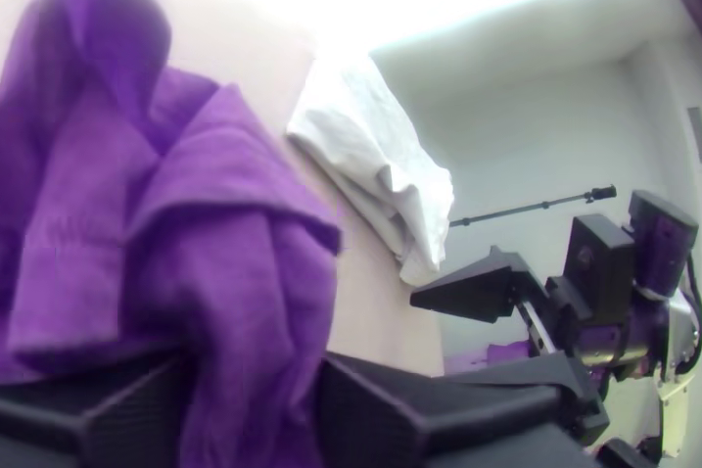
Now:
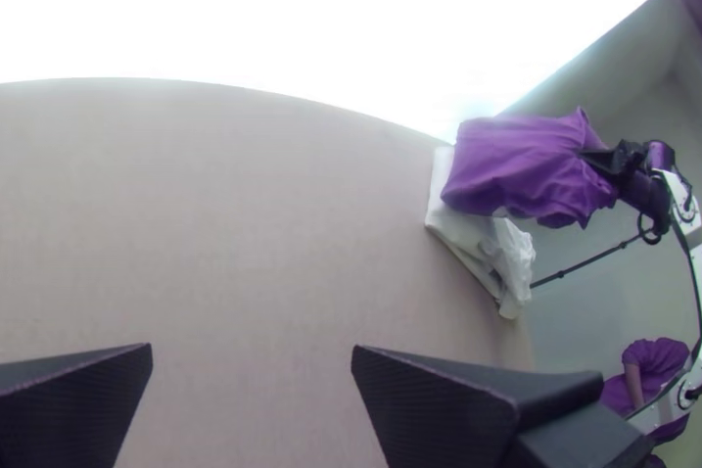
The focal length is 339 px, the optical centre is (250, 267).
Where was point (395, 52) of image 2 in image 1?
out of view
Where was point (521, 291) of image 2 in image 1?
[435, 249]
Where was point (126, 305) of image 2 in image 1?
out of view
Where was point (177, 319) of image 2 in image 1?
out of view
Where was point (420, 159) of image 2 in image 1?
[298, 43]
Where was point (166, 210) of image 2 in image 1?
out of view
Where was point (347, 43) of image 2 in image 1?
out of view
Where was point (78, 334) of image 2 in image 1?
out of view
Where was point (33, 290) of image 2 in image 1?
out of view
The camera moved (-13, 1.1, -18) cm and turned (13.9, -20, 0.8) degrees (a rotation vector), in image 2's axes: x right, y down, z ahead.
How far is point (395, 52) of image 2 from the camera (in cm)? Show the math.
In image 1: out of view, so can't triangulate
Estimated depth ~ 50.6 cm
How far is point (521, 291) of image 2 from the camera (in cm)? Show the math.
In image 1: (435, 249)
Lens distortion: too large to triangulate
Estimated depth ~ 44.8 cm
